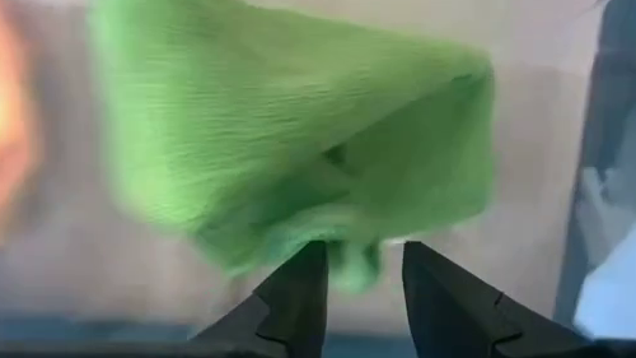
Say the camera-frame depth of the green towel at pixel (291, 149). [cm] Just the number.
12.2

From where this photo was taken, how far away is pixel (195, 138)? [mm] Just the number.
119

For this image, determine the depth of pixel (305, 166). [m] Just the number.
0.127

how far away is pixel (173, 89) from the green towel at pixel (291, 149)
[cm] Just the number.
3.7

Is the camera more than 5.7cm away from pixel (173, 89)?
Yes

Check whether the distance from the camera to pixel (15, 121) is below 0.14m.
No

